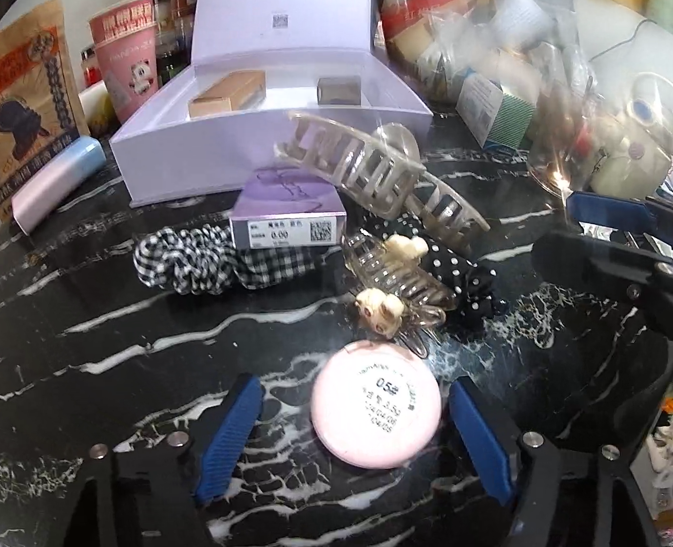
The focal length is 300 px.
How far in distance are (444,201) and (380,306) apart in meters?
0.08

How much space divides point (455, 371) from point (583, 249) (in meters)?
0.08

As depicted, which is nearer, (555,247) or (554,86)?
(555,247)

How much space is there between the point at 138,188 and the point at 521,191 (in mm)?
321

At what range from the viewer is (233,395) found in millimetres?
92

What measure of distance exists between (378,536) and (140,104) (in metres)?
0.46

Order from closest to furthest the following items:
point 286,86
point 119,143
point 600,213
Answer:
point 600,213
point 119,143
point 286,86

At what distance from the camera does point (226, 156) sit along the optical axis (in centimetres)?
17.9

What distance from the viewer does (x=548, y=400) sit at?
118mm

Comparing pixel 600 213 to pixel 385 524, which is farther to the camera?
pixel 600 213

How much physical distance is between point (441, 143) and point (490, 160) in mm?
54

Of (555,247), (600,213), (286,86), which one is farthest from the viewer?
(286,86)

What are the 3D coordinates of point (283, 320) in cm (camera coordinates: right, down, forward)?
(-2.6, 2.2, 14.2)

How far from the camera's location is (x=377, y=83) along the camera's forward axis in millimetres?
278

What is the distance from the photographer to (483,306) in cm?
12.8

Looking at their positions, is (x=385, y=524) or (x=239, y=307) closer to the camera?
(x=385, y=524)

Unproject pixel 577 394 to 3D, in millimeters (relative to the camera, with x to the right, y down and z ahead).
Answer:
(138, 66, 119)

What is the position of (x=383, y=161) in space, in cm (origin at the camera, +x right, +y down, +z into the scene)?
(2.3, -5.6, 14.0)

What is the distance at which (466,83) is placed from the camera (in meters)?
0.30

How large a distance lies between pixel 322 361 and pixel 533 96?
0.31 meters

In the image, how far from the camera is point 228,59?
11.16 inches

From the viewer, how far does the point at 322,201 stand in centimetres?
13.8

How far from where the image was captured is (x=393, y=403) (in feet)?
0.32
